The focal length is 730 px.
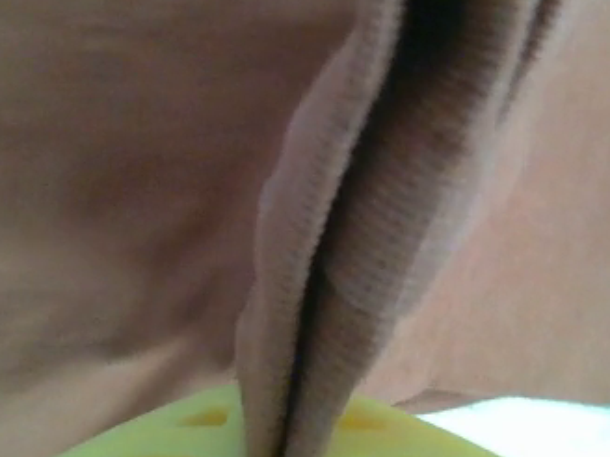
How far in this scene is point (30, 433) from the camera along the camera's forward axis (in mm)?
287

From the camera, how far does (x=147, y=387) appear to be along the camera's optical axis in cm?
30.7

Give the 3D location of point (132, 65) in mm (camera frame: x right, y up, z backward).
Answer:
(-70, 66, -292)

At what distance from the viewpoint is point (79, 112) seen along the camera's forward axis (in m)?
0.283

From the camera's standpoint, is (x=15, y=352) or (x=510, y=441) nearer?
(x=15, y=352)

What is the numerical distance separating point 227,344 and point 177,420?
241 millimetres

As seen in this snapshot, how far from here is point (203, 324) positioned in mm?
314

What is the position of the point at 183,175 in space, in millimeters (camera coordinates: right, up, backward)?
(-52, 23, -308)

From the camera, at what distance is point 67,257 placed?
28.7cm

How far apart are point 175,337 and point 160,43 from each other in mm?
122

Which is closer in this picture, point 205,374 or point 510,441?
point 205,374

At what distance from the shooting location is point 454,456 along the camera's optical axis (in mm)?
75

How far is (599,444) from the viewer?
1.666 feet

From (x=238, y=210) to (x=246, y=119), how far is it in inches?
1.57

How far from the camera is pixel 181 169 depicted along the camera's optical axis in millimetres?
307

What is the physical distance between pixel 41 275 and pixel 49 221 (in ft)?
0.069

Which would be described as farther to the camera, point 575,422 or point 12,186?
point 575,422

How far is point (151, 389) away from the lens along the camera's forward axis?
308 millimetres

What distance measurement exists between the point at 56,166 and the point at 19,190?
1.7 centimetres

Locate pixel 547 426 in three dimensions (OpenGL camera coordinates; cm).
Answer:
(15.1, -12.3, -47.8)

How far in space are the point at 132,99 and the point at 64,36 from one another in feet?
0.121
